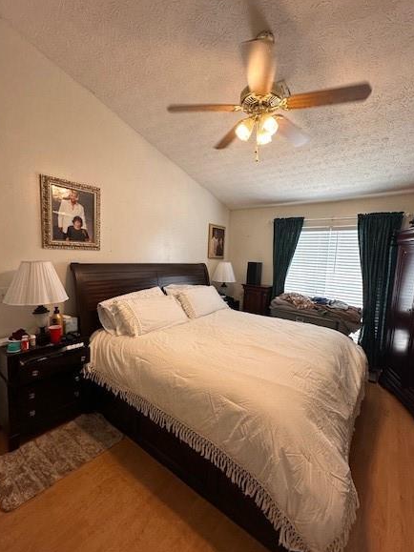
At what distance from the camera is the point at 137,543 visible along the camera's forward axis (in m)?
1.30

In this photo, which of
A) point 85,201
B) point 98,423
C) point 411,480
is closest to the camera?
point 411,480

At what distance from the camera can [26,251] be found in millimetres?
2204

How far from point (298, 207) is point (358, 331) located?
79.8 inches

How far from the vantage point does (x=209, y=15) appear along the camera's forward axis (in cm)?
164

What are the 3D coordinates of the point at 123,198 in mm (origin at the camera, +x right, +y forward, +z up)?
(-971, 2933, 894)

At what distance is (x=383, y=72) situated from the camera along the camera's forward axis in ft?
5.86

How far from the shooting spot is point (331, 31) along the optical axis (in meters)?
1.60

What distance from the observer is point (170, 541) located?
1318 millimetres

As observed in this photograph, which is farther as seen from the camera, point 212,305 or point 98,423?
point 212,305

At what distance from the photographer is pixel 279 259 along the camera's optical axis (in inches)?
163

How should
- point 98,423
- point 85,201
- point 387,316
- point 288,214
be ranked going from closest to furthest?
point 98,423
point 85,201
point 387,316
point 288,214

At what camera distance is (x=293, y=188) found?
3.55 meters

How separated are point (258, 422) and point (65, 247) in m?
2.30

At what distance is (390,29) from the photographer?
1538 mm

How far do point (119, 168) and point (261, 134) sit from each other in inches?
69.9

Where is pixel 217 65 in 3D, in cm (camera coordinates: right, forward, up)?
(8, 197, 161)

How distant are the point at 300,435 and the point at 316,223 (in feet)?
10.8

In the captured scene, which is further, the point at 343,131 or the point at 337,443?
the point at 343,131

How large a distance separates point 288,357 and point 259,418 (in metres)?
0.71

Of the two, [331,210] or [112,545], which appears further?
[331,210]

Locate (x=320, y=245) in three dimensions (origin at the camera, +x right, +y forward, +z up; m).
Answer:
(1.70, 3.85, 0.46)

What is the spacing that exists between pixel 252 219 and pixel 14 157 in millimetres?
3388
